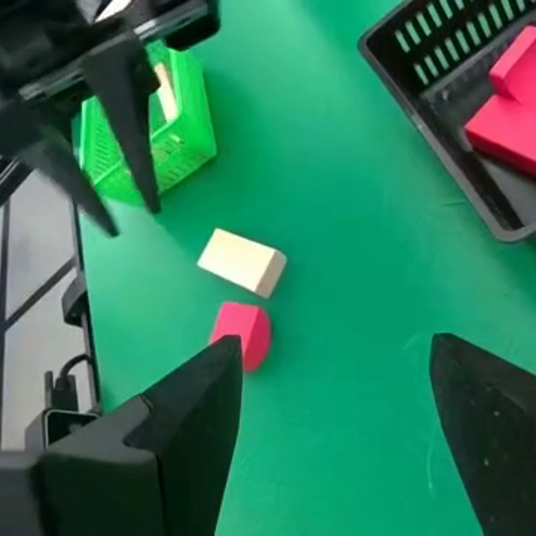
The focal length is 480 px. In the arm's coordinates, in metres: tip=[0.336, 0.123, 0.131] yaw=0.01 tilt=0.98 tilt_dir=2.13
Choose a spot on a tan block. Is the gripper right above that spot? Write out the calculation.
Tan block: pixel (241, 261)
Spot straight below the gripper: (507, 419)
Error right in the image ≈ -0.139 m
Error up in the image ≈ 0.106 m
Image right, in the arm's axes = (cos(yaw), sin(yaw)) = (cos(0.01), sin(0.01)) = (1.000, 0.010)
Image up, in the arm's axes = (-sin(yaw), cos(yaw)) = (-0.010, 1.000)
Move = error right × image right + error up × image up = -0.139 × (1.000, 0.010) + 0.106 × (-0.010, 1.000) = (-0.140, 0.105) m
New position = tip + move = (0.336, 0.123) + (-0.140, 0.105) = (0.196, 0.228) m
Distance to move = √((-0.140)² + 0.105²) = 0.175 m
Lined up (within 0.02 m)? 0.175 ≥ 0.02, so no
